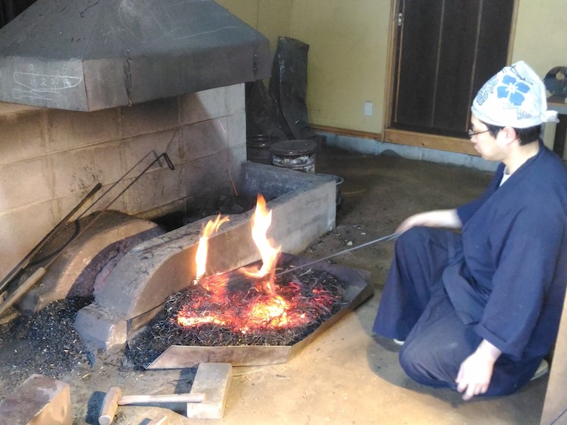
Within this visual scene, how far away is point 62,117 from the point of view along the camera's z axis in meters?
3.06

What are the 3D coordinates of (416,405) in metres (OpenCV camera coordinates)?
(0.53, 0.77, 2.37)

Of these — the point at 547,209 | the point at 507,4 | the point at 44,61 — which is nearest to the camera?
the point at 547,209

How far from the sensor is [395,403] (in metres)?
2.38

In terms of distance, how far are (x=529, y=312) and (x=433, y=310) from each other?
1.53 feet

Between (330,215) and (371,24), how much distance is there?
265 centimetres

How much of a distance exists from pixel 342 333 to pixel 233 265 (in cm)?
71

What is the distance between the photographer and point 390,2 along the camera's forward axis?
18.6ft

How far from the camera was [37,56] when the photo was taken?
2.57m

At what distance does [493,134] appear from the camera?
216cm

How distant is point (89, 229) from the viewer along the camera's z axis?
3.16m

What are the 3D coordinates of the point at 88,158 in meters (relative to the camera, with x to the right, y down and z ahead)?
(-1.06, -0.29, 3.23)

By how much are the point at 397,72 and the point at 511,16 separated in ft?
3.84

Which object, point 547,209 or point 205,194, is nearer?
point 547,209

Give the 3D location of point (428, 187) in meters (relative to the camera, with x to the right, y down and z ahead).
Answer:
(1.25, -0.22, 5.14)

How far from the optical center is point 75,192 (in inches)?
126

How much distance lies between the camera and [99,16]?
2.64 metres

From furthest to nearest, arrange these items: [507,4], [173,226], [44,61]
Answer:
[507,4] → [173,226] → [44,61]

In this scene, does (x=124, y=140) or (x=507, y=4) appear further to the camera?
(x=507, y=4)

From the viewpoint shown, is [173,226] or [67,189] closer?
[67,189]

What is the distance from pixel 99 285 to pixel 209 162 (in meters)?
1.28

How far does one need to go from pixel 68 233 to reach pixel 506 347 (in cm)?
224

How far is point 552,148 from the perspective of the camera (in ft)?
16.6
